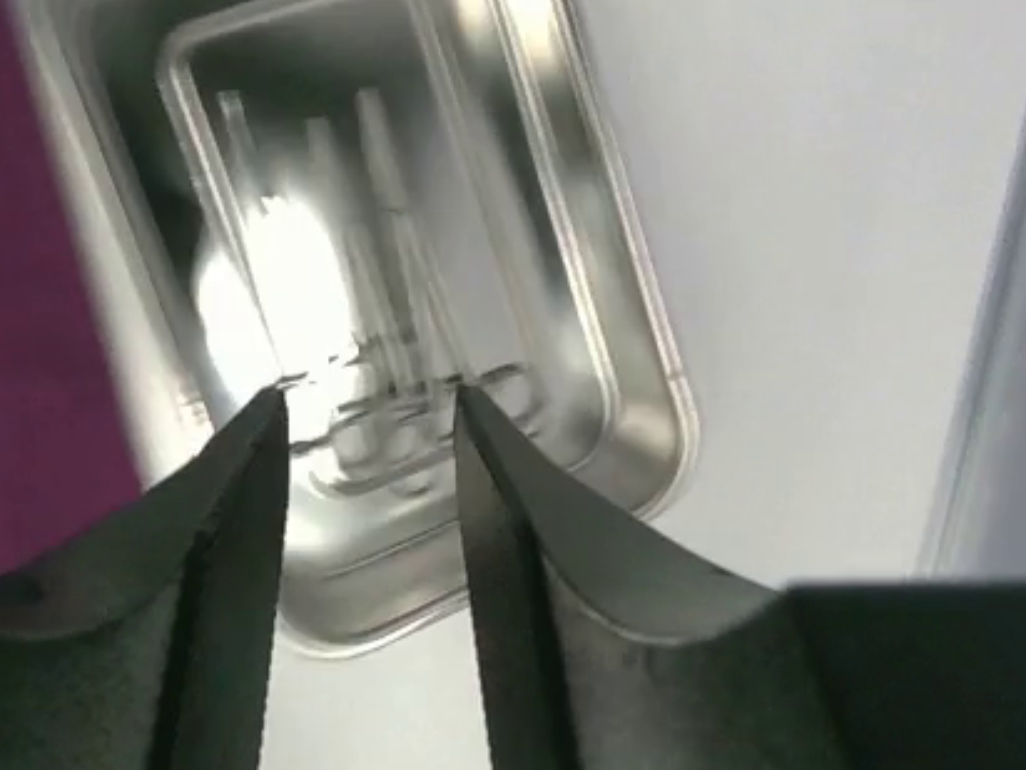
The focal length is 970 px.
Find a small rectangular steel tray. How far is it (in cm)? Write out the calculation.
Location: (315, 66)
Edges: (148, 305), (618, 165)
Size in pixels = √((618 − 148)² + (305 − 165)²) = 490 px
Physical size ≈ 16.3 cm
Depth = focal length × physical size / size in pixels = 970 × 16.3 / 490 = 32.3 cm
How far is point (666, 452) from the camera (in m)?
0.337
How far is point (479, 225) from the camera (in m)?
0.349
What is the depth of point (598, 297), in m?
0.355
